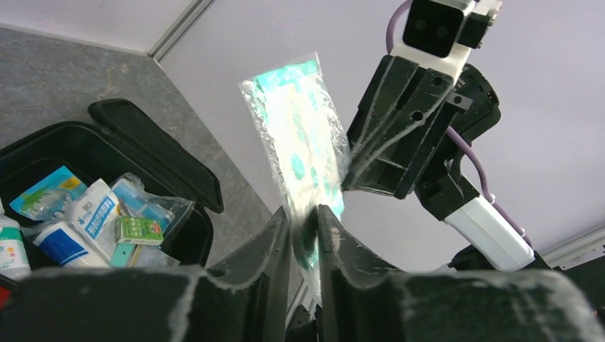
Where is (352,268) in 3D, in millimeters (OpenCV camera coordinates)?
(11, 23, 75)

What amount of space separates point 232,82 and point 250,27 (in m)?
0.15

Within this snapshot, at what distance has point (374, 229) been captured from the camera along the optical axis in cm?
82.4

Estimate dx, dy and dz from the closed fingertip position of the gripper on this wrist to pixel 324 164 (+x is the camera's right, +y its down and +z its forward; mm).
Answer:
(11, -22, 11)

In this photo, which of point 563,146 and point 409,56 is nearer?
point 409,56

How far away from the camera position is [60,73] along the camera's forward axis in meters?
0.54

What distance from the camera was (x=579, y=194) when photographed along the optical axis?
664 millimetres

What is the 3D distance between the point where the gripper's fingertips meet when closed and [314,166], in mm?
22

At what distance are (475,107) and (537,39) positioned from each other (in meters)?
0.49

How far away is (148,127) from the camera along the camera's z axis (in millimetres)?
591

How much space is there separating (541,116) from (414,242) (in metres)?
0.40

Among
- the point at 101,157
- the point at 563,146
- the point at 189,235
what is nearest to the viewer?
the point at 101,157

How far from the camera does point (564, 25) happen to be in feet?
1.99

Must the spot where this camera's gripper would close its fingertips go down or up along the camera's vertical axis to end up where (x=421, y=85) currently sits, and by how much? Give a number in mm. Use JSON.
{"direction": "up", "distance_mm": 84}

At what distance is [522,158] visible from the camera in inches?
26.63

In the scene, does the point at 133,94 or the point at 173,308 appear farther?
the point at 133,94

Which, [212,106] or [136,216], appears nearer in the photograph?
[136,216]

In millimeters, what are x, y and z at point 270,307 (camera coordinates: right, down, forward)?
(-8, 28, 63)

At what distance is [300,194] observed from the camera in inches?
5.25

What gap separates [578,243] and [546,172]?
0.17 meters

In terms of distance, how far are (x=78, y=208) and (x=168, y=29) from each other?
2.038ft

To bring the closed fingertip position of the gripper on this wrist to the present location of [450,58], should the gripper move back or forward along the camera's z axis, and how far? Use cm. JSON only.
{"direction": "forward", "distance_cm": 10.0}

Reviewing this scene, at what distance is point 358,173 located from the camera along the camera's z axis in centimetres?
19.1

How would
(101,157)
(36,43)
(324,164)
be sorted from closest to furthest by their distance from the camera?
(324,164), (101,157), (36,43)

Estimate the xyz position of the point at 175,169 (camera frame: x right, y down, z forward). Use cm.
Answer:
(-21.6, -0.5, 50.2)

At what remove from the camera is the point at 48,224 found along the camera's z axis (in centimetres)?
33.9

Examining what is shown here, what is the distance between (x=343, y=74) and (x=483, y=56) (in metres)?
0.31
